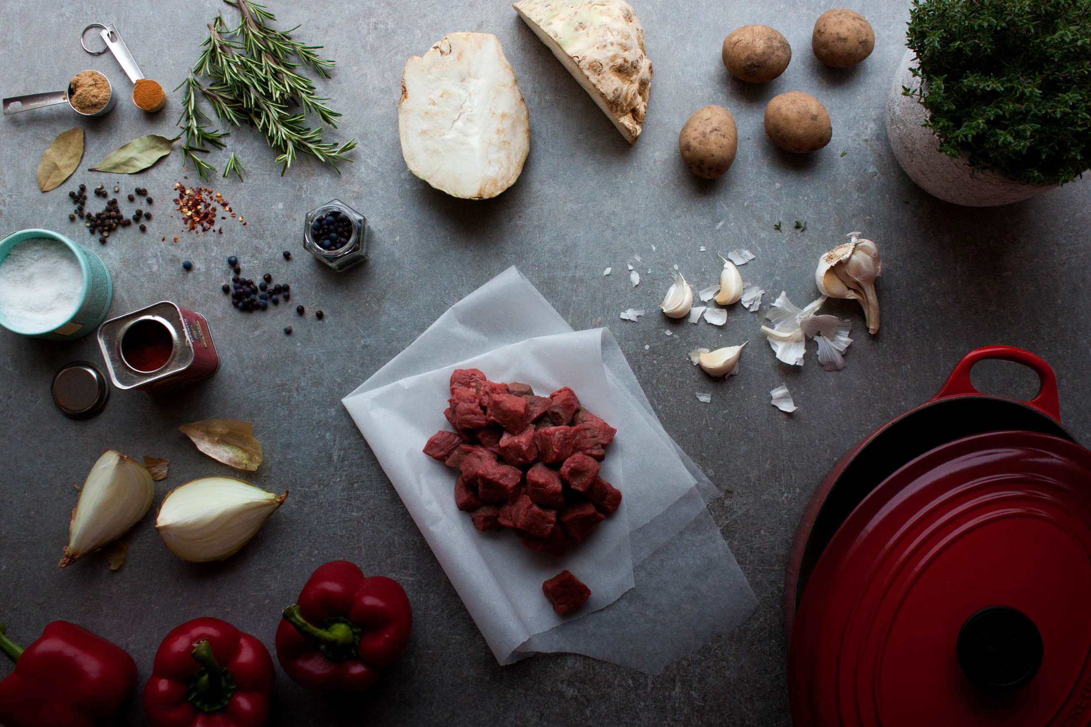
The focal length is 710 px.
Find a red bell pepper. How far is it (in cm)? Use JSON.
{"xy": [343, 629], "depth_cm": 42.7}
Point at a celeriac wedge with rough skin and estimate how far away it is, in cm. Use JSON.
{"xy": [464, 118], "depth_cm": 48.3}
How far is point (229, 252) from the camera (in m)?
0.504
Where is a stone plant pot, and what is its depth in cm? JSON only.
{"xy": [936, 162], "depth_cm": 46.1}
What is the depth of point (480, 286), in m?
0.503
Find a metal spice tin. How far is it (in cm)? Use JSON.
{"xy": [178, 356], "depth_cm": 44.7}
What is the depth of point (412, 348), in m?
0.495
